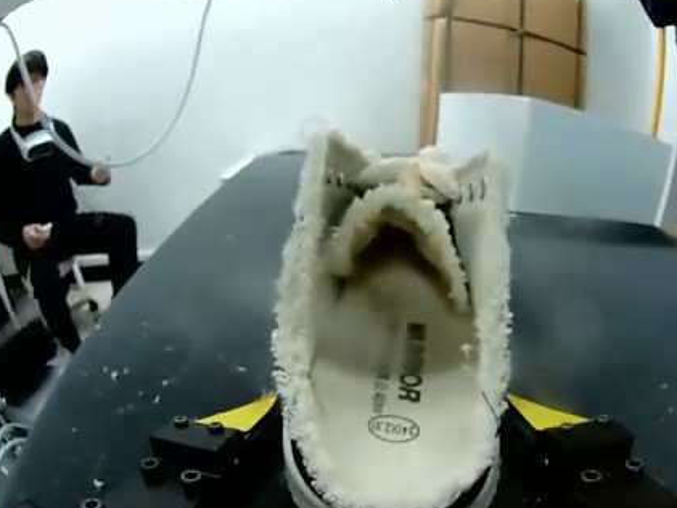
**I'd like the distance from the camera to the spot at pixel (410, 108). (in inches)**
~56.5 inches

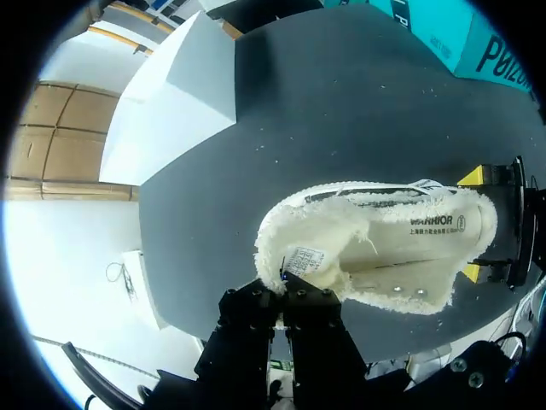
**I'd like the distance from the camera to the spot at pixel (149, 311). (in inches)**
~26.7 inches

